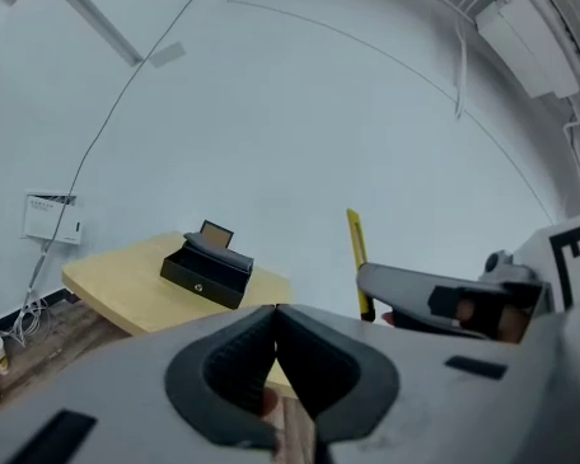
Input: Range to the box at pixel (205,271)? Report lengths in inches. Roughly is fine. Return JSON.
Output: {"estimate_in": 23}
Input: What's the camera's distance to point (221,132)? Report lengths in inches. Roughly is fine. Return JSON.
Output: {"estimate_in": 31}
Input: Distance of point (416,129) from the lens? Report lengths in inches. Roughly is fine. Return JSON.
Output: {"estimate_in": 35}
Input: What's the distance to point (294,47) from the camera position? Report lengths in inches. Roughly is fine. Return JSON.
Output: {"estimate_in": 30}
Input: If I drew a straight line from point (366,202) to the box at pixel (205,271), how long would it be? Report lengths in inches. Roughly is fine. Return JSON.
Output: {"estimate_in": 31}
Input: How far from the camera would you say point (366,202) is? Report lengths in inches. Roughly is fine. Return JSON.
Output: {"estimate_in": 36}
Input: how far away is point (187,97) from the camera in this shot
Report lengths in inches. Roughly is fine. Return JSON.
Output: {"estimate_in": 29}
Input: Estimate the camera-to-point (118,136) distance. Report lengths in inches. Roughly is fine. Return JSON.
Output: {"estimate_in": 28}
